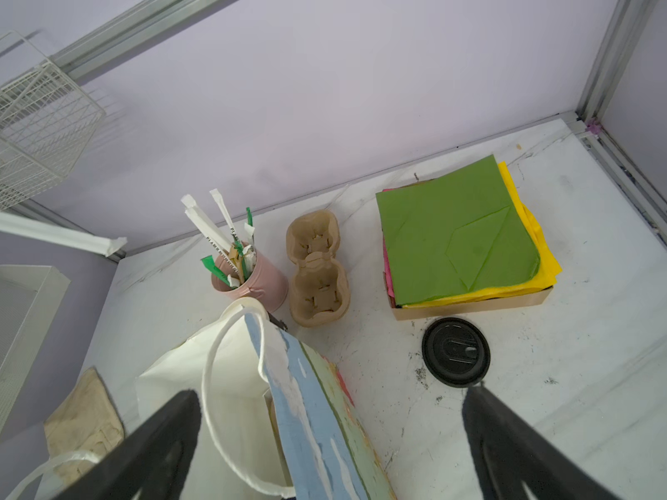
Q1. 0.07 metres of clearance, enough for the loose lid? Return JSON.
A1. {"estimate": false}

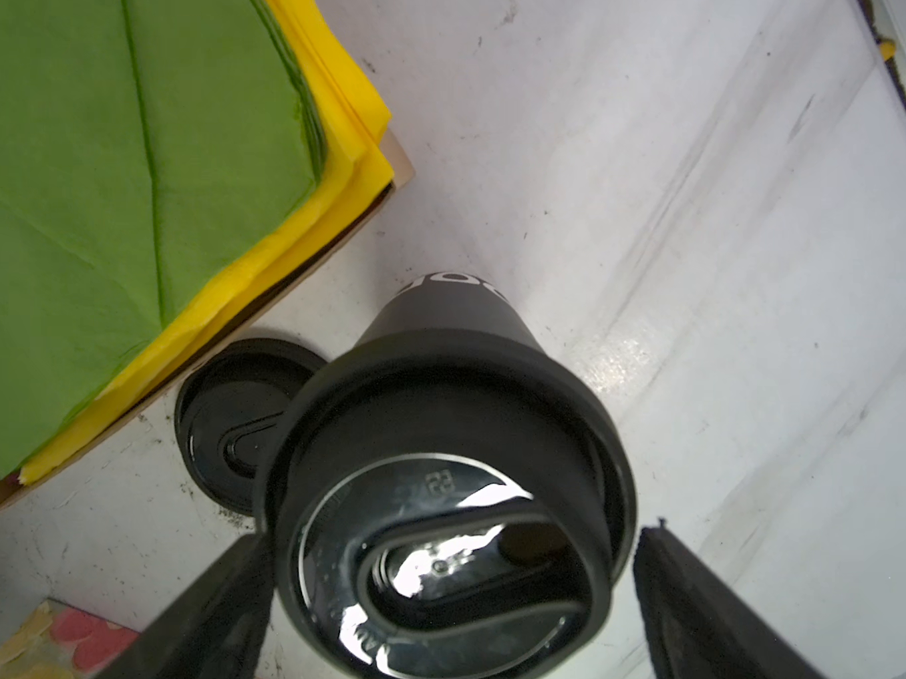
Q2. 0.15 metres of clearance, enough for the takeout coffee? Return JSON.
A2. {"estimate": true}

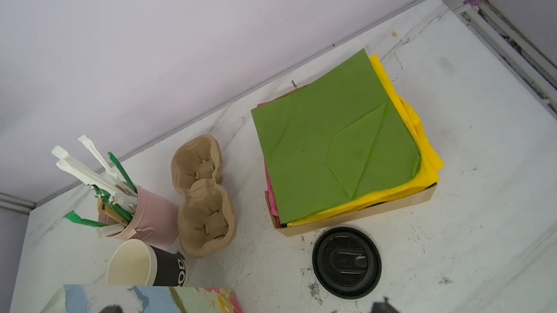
Q3. 0.04 metres of clearance, enough for the loose black lid? Return JSON.
A3. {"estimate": false}

